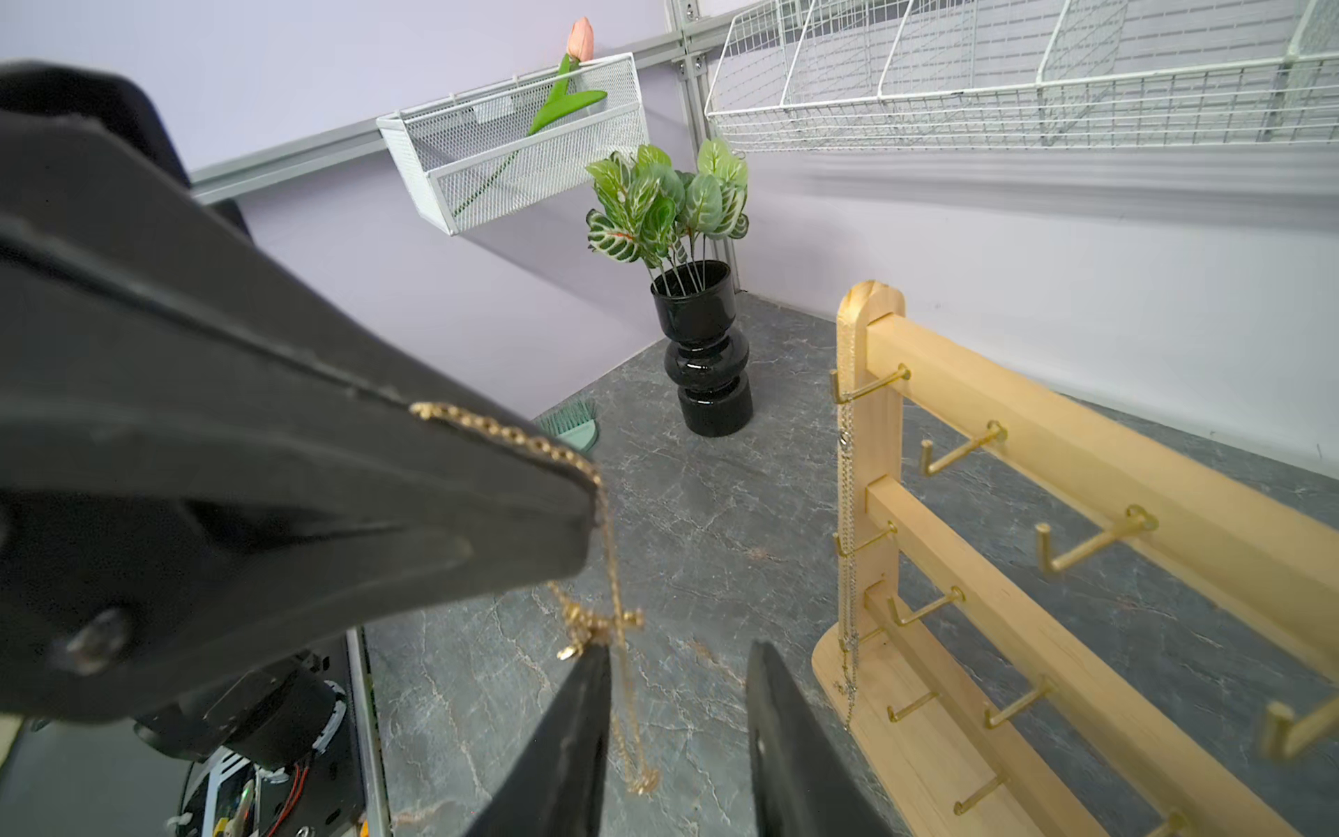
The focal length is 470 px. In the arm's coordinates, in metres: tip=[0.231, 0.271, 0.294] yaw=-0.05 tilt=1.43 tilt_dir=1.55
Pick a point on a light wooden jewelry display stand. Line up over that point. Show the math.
Light wooden jewelry display stand: pixel (1086, 448)
Spot straight below the gripper: below the image
Offset right in the image ≈ 0.109 m
Offset up in the image ≈ 0.047 m
Image right, in the arm's axes = (cos(yaw), sin(yaw)) = (cos(-0.05), sin(-0.05)) = (0.999, -0.050)
Image up, in the arm's axes = (-sin(yaw), cos(yaw)) = (0.050, 0.999)
Move = offset right · image right + offset up · image up = 0.109 · (0.999, -0.050) + 0.047 · (0.050, 0.999) = (0.111, 0.042) m
New position = tip + move = (0.231, 0.271) + (0.111, 0.042) = (0.342, 0.313) m
Length of the move = √(0.111² + 0.042²) = 0.119 m
Lined up already (within 0.02 m)? 0.119 ≥ 0.02, so no
